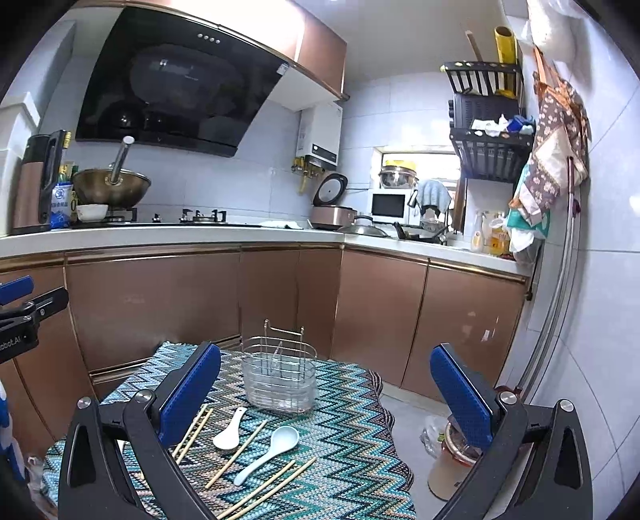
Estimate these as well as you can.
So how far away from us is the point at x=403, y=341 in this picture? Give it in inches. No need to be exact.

43 inches.

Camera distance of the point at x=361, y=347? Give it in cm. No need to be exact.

124 centimetres.

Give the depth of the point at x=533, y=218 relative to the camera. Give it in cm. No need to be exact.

52 centimetres.

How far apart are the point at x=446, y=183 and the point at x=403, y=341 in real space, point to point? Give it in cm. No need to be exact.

106 centimetres.

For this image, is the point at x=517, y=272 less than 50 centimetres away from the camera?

No.

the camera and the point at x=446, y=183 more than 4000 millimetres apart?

No.

